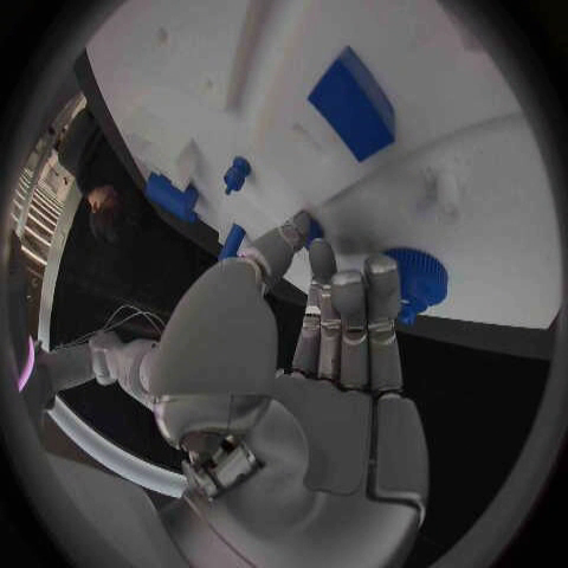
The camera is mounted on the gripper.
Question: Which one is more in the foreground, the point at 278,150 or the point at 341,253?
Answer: The point at 278,150.

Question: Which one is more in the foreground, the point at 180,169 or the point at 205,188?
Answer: The point at 180,169.

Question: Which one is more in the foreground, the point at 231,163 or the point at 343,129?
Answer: The point at 343,129.

